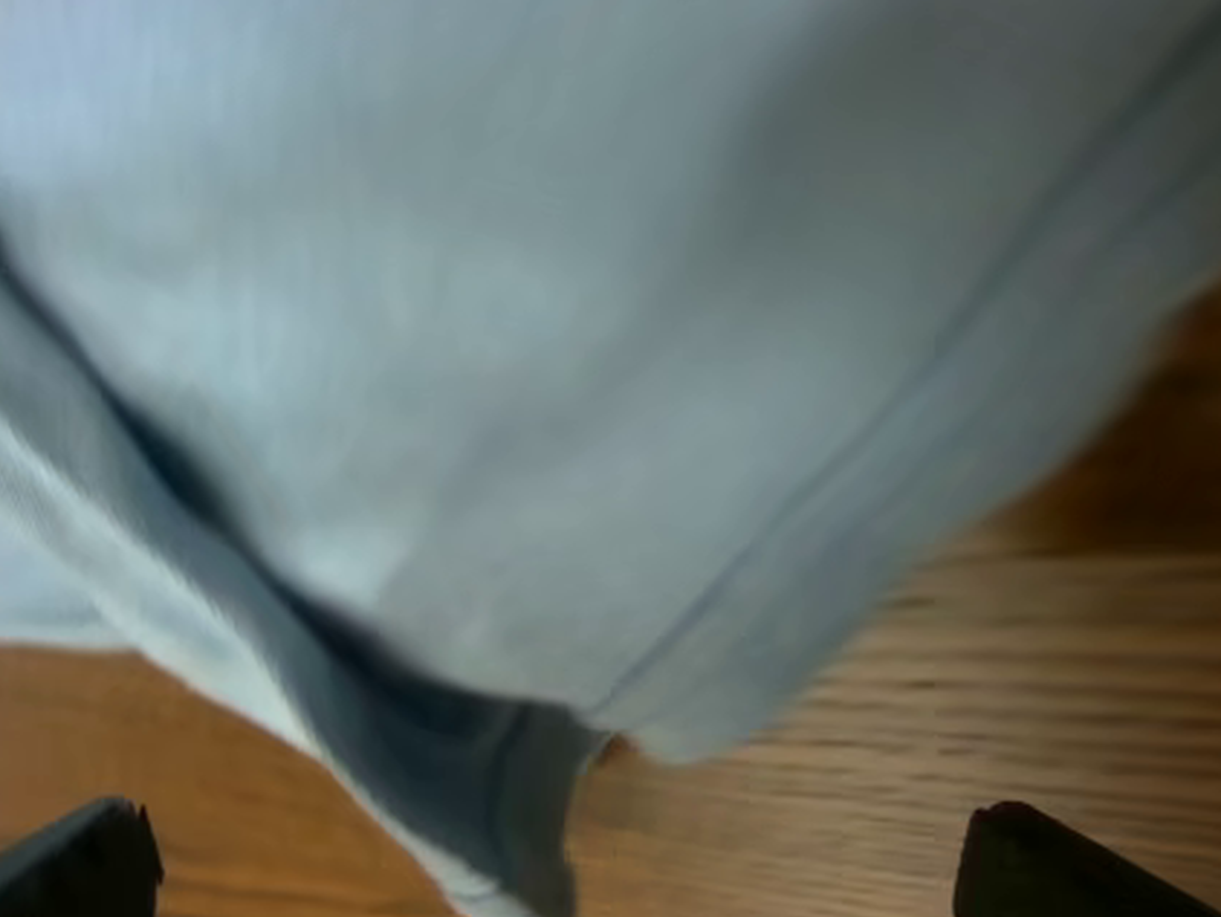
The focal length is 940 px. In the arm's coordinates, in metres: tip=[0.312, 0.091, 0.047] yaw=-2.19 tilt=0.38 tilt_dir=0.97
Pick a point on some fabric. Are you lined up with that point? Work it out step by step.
Fabric: pixel (464, 334)
Where the gripper would land: (675, 630)
Offset right in the picture ≈ -0.031 m
Offset up in the picture ≈ 0.039 m
Picture right, in the arm's axes = (cos(yaw), sin(yaw)) = (cos(-2.19), sin(-2.19)) = (-0.580, -0.814)
Picture up, in the arm's axes = (-sin(yaw), cos(yaw)) = (0.814, -0.580)
Move = offset right × picture right + offset up × picture up = -0.031 × (-0.580, -0.814) + 0.039 × (0.814, -0.580) = (0.050, 0.003) m
Target = tip + move = (0.312, 0.091) + (0.050, 0.003) = (0.362, 0.094) m
Length of the move = √(0.050² + 0.003²) = 0.050 m
Lined up (within 0.02 m)? 0.050 ≥ 0.02, so no
